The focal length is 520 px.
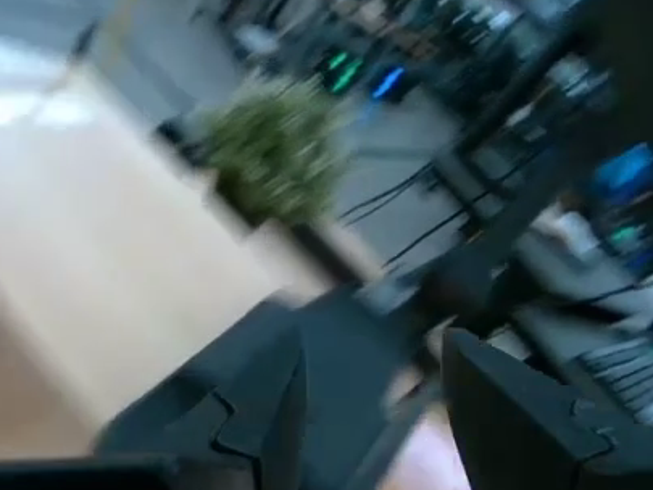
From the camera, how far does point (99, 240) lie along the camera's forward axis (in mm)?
302

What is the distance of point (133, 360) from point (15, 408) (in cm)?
15.6

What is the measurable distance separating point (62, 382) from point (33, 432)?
0.157 m

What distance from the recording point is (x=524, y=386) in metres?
0.076

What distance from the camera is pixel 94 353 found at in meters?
0.246

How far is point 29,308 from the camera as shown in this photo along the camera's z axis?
24.2cm

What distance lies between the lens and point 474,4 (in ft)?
13.283

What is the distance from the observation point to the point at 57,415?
0.363 m

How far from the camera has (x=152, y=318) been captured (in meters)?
0.286

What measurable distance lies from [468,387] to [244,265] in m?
0.299

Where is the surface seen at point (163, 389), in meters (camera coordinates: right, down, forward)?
(-0.064, 0.057, 0.205)

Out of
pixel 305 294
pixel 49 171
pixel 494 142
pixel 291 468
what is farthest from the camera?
pixel 494 142

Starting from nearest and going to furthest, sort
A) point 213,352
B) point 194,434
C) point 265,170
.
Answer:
1. point 194,434
2. point 213,352
3. point 265,170

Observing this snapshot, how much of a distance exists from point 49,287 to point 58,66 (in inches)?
9.33

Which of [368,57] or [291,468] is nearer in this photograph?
[291,468]

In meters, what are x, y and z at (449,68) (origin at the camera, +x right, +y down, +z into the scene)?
(0.984, -1.416, 4.207)

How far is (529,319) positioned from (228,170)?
0.674 m

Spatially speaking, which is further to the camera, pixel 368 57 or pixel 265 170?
pixel 368 57

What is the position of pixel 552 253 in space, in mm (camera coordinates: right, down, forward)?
(502, 20, 1156)

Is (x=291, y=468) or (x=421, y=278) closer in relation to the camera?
(x=291, y=468)

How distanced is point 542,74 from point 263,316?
3.626 feet

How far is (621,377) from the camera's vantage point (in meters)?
0.934

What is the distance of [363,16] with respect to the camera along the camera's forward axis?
4072 mm
